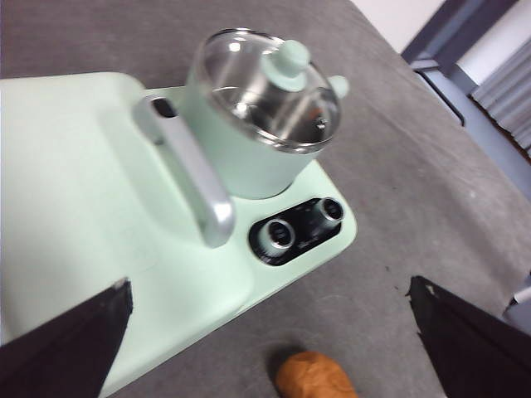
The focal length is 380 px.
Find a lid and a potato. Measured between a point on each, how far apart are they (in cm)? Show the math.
Lid: at (270, 87), depth ≈ 36.2 cm
Potato: at (315, 375), depth ≈ 34.9 cm
Difference in the image plane ≈ 27.3 cm
Depth difference = 36.2 − 34.9 = 1.3 cm
Straight-line distance = √(difference in the image plane² + depth difference²) = √(27.3² + 1.3²) = 27.3 cm
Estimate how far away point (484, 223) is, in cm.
69.2
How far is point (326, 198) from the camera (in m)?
0.424
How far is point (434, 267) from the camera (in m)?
0.561
